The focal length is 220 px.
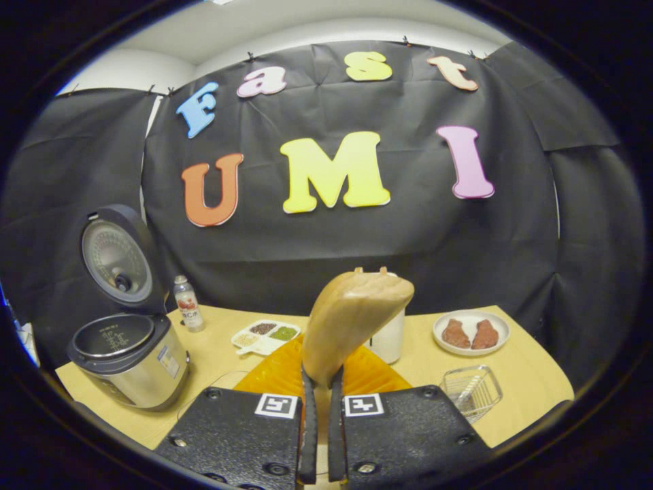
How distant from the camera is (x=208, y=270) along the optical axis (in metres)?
0.782

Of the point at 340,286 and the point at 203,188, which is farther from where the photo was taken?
the point at 203,188

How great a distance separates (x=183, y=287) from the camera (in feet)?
1.692

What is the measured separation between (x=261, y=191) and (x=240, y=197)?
0.086m

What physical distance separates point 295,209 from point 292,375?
2.205 ft

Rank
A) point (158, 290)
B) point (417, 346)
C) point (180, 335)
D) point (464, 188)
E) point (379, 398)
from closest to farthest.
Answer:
point (379, 398) < point (158, 290) < point (417, 346) < point (180, 335) < point (464, 188)

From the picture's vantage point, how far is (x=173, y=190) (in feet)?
2.510

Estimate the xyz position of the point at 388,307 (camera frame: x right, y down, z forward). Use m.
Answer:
(0.022, 0.025, 0.073)

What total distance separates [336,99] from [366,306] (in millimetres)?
869

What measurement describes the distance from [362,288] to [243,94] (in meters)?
1.040

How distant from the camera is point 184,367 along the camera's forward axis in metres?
0.297

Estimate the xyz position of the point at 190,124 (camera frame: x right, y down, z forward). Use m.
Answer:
(-0.629, -0.651, 0.728)

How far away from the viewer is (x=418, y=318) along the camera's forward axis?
22.20 inches

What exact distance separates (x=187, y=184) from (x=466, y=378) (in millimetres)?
1131

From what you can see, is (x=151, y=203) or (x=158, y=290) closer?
(x=158, y=290)

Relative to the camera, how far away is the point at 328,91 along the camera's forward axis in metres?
0.653

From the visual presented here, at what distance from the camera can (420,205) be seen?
0.638 meters

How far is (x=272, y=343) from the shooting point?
1.573 ft

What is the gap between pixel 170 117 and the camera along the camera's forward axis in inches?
28.71

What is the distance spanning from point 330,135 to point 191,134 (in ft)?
2.098

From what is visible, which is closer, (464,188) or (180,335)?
(180,335)

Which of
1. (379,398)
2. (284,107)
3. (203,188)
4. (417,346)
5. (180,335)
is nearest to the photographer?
(379,398)

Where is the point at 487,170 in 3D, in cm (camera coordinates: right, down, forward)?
(55.9, -29.4, 56.5)
